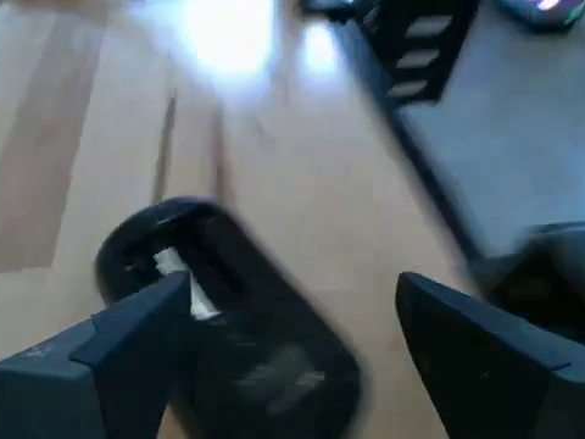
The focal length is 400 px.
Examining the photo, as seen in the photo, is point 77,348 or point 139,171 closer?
point 77,348

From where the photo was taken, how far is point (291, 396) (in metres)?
0.121

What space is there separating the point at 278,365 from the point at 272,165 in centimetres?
13.0

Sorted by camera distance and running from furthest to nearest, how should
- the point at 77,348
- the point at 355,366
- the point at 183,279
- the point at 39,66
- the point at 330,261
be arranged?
the point at 39,66
the point at 330,261
the point at 355,366
the point at 183,279
the point at 77,348

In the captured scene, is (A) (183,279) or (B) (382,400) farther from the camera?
(B) (382,400)

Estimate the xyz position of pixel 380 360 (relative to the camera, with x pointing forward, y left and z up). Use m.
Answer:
(0.160, -0.035, -0.056)

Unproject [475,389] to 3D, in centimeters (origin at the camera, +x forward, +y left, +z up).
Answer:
(7.6, -3.4, -3.2)

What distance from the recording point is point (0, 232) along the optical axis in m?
0.184

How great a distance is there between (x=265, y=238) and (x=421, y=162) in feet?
0.357

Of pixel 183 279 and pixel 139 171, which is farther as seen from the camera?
pixel 139 171

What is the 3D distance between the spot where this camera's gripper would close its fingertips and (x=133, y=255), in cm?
6.8

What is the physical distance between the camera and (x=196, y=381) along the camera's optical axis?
0.394 feet

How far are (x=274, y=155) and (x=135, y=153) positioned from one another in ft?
0.272

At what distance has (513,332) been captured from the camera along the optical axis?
7.3 centimetres

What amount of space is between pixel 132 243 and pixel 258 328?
57 millimetres

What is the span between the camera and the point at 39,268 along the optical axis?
0.173 metres

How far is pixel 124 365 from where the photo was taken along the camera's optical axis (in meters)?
0.065

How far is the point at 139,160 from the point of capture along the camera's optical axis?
0.225 meters

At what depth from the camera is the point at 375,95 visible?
0.285 meters

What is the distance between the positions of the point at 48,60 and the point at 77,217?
17.4cm

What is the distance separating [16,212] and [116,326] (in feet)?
0.552

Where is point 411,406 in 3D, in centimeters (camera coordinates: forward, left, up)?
(14.9, -4.4, -6.9)

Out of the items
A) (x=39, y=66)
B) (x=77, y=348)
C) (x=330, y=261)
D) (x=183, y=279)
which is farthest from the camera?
(x=39, y=66)

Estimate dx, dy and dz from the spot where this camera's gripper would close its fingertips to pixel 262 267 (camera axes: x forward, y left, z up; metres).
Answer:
(0.041, 0.012, 0.002)

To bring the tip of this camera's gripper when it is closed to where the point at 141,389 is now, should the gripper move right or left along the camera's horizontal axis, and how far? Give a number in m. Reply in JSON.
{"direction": "left", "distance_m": 0.029}

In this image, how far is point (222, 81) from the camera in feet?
0.935

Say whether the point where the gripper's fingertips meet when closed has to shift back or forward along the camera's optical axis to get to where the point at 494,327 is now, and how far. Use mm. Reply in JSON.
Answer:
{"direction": "back", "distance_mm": 36}
